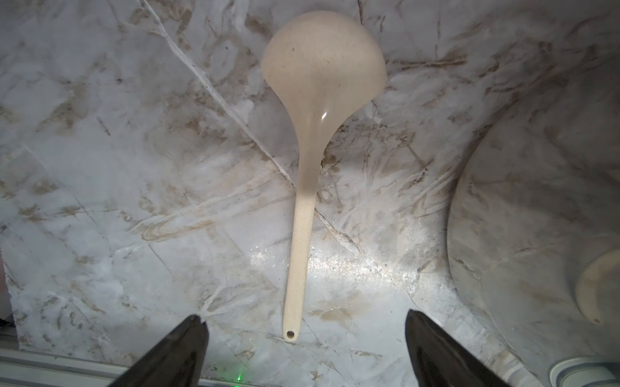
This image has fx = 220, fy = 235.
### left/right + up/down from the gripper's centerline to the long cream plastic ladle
Right 1.0 centimetres / up 9.8 centimetres

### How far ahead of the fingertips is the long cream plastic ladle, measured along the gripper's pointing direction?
8.6 centimetres

